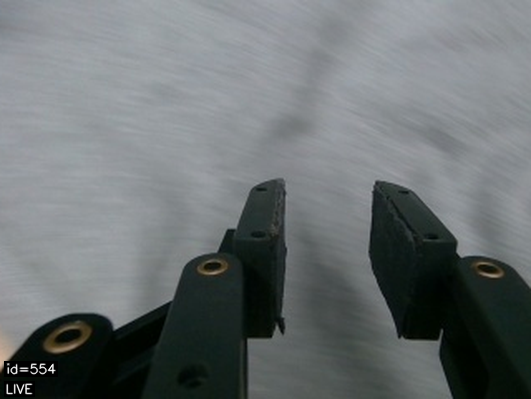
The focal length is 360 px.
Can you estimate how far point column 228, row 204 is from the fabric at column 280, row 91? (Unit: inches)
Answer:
Measured point to point, the fabric at column 280, row 91 and point column 228, row 204 are 3 inches apart.
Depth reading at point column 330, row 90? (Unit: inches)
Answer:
The image puts point column 330, row 90 at a depth of 7 inches.
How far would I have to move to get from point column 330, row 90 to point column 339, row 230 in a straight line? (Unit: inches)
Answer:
Point column 330, row 90 and point column 339, row 230 sit about 3 inches from each other.
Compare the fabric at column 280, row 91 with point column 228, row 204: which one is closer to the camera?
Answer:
Weighing the fabric at column 280, row 91 against point column 228, row 204 for camera distance, the nearer is point column 228, row 204.
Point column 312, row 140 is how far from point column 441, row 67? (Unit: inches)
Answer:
The distance of point column 441, row 67 from point column 312, row 140 is about 4 inches.
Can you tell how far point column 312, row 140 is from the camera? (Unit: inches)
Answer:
The camera sees point column 312, row 140 at a depth of 7 inches.
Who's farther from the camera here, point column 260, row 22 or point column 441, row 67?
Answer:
Looking at point column 260, row 22 and point column 441, row 67, the one further back is point column 260, row 22.
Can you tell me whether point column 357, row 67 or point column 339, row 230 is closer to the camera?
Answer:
Of point column 357, row 67 and point column 339, row 230, the shallower in depth is point column 339, row 230.
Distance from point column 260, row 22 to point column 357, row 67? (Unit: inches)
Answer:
The segment joining point column 357, row 67 and point column 260, row 22 has a length of 3 inches.
